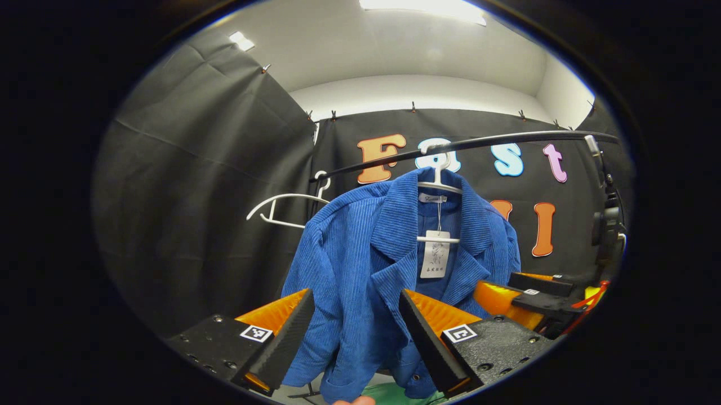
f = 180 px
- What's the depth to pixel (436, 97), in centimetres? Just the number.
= 142.1
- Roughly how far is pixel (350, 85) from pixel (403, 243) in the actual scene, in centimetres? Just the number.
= 210.2
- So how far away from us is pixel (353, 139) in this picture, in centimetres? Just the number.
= 97.9
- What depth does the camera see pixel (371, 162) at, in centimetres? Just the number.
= 38.9
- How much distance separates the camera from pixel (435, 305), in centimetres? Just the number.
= 10.9
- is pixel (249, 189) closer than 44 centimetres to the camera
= No.
